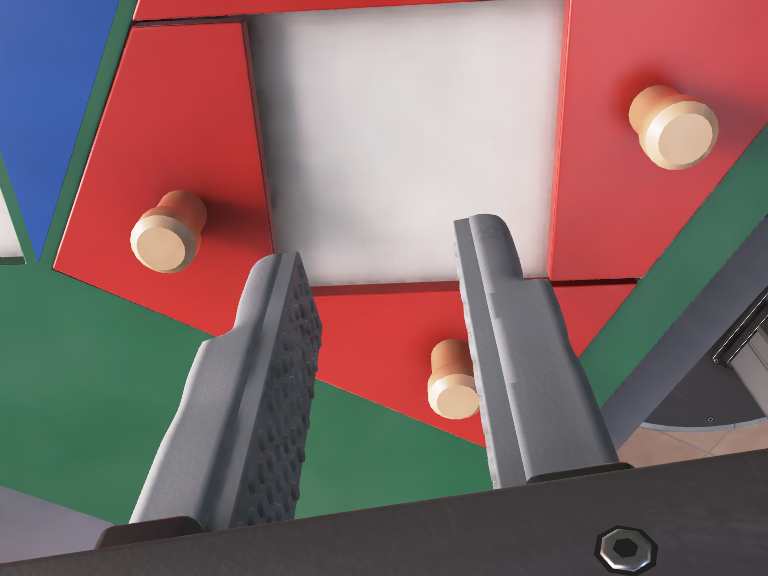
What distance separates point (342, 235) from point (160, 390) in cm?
7.3

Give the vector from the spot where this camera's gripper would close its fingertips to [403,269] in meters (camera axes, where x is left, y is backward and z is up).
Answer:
(-0.005, -0.043, 0.002)

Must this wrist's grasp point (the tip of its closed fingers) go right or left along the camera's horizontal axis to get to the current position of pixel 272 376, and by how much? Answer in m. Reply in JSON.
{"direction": "left", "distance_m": 0.018}

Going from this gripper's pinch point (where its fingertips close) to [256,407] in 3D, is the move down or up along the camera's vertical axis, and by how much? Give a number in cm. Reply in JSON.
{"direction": "down", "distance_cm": 2.0}

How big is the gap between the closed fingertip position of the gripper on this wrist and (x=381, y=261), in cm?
4.2

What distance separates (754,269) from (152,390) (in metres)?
0.178

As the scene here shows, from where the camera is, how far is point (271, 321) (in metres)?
0.126

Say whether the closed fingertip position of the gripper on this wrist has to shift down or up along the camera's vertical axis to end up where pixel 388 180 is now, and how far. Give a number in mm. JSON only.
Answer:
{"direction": "up", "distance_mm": 25}

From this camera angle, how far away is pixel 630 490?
0.062 meters

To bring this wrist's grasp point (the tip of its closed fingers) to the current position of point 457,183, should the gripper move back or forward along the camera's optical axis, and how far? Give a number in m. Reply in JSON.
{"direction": "forward", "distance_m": 0.031}

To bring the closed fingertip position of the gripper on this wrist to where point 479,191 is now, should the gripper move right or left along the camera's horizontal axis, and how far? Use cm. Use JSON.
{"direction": "right", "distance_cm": 2.4}

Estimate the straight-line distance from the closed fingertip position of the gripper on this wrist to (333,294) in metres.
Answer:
0.044

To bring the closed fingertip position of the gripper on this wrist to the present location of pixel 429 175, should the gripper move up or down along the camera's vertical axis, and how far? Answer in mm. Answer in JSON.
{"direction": "up", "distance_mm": 26}

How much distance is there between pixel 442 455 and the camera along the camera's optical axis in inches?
8.80

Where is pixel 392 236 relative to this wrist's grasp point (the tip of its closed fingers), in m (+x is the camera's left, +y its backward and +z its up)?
(-0.002, -0.038, 0.011)

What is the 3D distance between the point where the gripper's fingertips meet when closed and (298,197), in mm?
45

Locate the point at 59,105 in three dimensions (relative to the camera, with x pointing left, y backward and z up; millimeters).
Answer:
(76, -169, 43)

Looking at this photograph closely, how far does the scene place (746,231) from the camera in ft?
0.602

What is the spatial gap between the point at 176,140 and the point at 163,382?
75mm

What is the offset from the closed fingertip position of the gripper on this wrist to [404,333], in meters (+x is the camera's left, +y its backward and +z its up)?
(-0.006, -0.047, -0.015)
